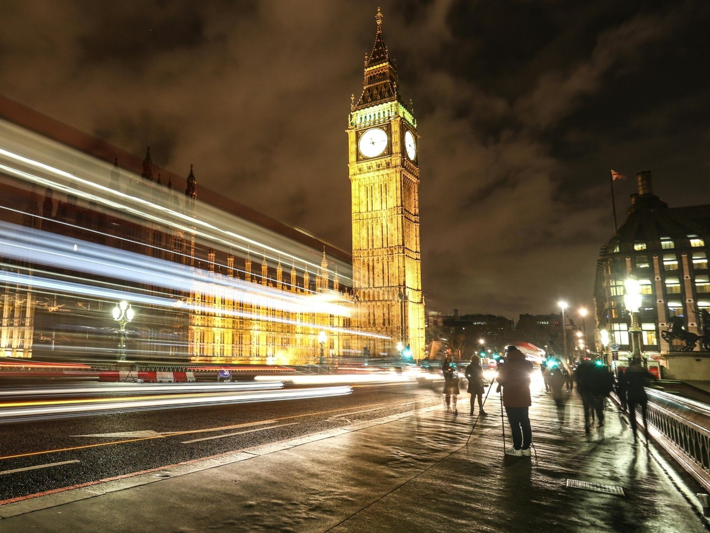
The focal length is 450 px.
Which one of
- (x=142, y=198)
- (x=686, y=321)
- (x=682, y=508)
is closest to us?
(x=682, y=508)

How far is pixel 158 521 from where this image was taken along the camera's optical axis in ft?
14.5

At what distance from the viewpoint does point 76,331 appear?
143 feet

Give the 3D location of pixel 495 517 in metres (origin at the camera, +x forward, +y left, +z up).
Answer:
(4.73, -1.47, -2.61)

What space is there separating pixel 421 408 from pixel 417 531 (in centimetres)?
1083

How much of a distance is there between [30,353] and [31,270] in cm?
790

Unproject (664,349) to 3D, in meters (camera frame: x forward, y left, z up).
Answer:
(68.50, -46.75, -12.55)

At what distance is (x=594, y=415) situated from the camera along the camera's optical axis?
13.0 metres

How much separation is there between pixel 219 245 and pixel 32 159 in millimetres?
28851

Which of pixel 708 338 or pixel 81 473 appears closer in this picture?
pixel 81 473

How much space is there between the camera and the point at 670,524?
4738mm

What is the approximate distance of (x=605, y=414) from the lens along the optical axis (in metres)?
15.1

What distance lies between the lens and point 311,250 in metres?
73.4

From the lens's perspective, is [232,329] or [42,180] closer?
[42,180]

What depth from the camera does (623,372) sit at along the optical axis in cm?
1219

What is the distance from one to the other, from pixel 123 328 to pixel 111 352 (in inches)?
760

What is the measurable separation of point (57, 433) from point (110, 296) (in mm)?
34252

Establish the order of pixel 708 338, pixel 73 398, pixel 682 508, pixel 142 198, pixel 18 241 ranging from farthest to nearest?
1. pixel 142 198
2. pixel 18 241
3. pixel 708 338
4. pixel 73 398
5. pixel 682 508

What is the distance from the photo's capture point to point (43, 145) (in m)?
30.2

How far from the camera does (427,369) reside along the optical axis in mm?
41844

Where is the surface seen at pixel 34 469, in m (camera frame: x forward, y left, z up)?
(6.31, 4.46, -2.82)

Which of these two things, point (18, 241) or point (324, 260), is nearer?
point (18, 241)

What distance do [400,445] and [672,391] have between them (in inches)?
412
